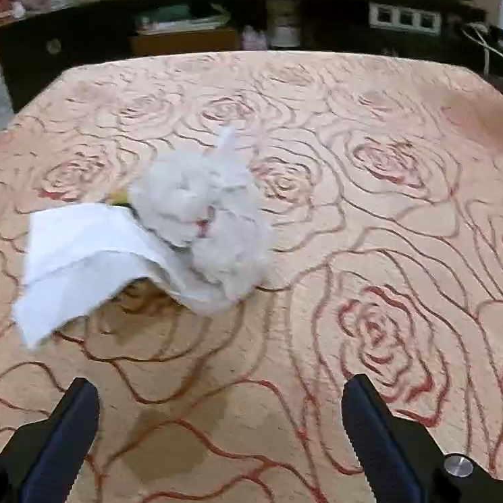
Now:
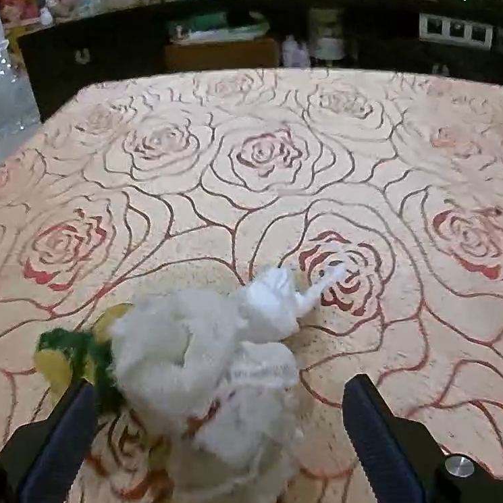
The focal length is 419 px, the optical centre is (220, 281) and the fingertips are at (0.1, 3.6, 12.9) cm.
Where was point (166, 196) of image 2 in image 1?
[148, 140]
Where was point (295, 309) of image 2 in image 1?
[245, 200]
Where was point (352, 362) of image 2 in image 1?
[288, 228]
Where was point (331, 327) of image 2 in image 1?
[272, 209]
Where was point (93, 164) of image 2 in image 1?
[86, 123]
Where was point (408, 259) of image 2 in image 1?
[331, 172]
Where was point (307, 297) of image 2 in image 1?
[255, 193]
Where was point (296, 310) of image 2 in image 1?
[246, 200]
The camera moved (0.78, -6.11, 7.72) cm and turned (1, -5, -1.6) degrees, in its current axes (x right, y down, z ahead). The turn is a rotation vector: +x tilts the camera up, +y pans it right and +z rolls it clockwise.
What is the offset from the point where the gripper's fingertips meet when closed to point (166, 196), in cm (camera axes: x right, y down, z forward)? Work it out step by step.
In image 1: (148, 140)
Lens distortion: too large to triangulate
Depth by eye ≈ 28.0 cm
Right of the camera ≈ -3.7 cm
Down from the camera ≈ -5.8 cm
From the fingertips = (right, down, depth) - fingertips = (-3.7, -5.8, 28.0) - (0.1, 3.6, 12.9) = (-3.8, -9.4, 15.1) cm
Between the fingers? no
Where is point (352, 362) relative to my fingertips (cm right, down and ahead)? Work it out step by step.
In image 1: (288, 228)
Lens distortion: small
With the camera's turn undone = (288, 228) rotated by (-1, 5, 1.6) degrees = (327, 237)
Shift in y = 237 - 362 = -125 px
Pixels from centre = 237 - 281 = -44 px
Depth = (focal length × move down - pixels from centre × move ahead) / shift = (419 × (-6.11) - (-44) × 7.72) / (-125) = (-2560.09 - (-339.68)) / (-125) = -2220.41 / (-125) = 17.8 cm
Right of the camera ≈ 5.9 cm
Down from the camera ≈ 3.7 cm
From the fingertips = (right, down, depth) - fingertips = (5.9, 3.7, 17.8) - (0.1, 3.6, 12.9) = (5.8, 0.1, 4.9) cm
Between the fingers? no
